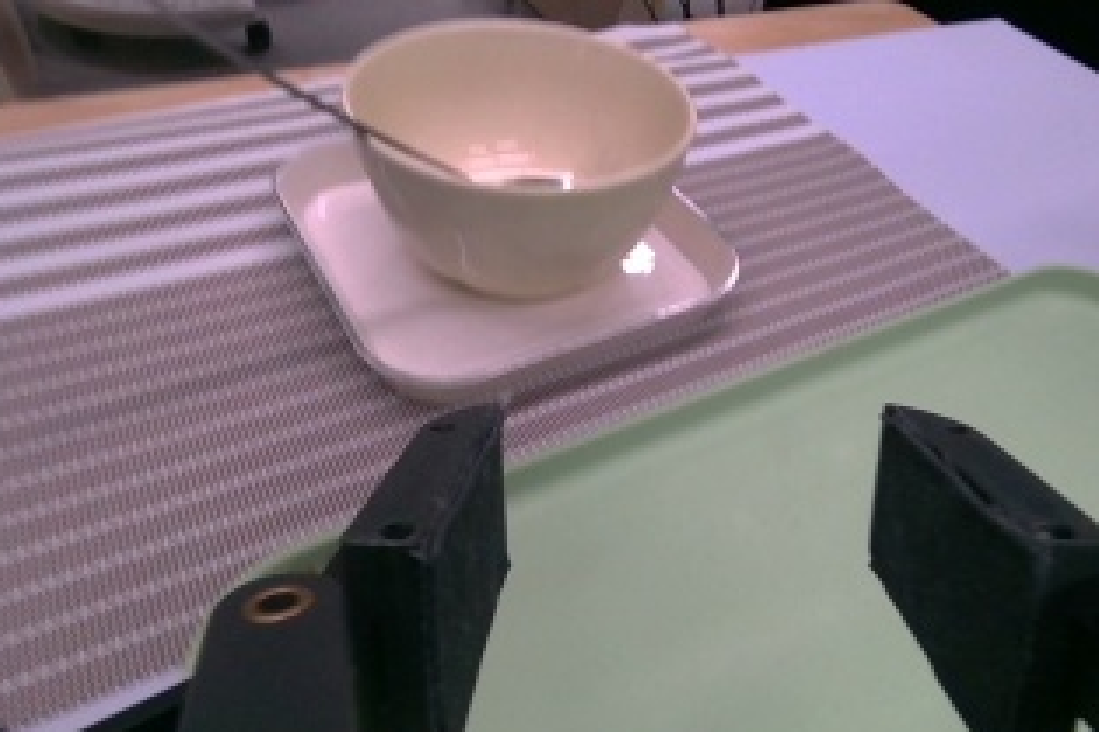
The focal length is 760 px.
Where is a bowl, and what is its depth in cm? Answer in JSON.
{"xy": [526, 99], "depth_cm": 31.0}
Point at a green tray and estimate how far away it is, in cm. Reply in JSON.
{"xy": [712, 705], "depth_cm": 19.7}
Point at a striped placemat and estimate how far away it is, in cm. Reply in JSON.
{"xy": [141, 429], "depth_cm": 23.4}
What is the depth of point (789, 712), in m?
0.20
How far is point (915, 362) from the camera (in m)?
0.29
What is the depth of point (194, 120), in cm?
35.5
